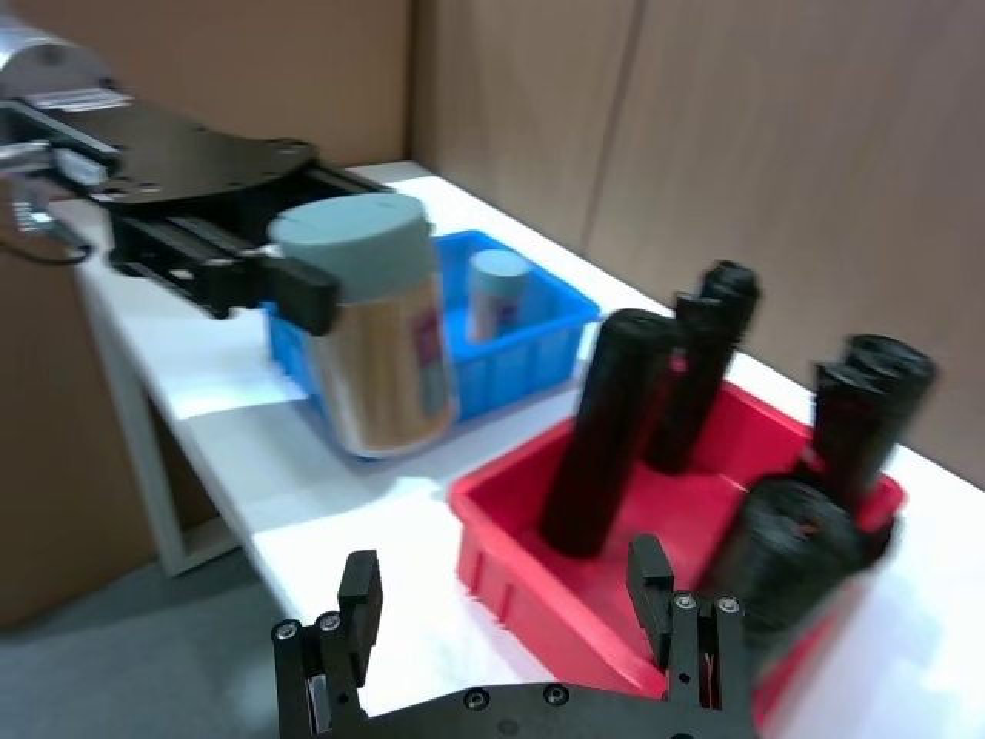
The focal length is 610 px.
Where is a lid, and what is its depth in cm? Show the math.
Location: (371, 239)
Opposite edges: (298, 260), (430, 233)
Size in pixels = sqrt((430 - 298)**2 + (260 - 233)**2) = 135 px
True size ~ 4.0 cm
Depth = focal length * true size / size in pixels = 610 * 4.0 / 135 = 18.1 cm
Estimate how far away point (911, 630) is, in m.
0.38
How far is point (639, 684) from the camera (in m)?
0.25
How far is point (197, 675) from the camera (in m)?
0.90
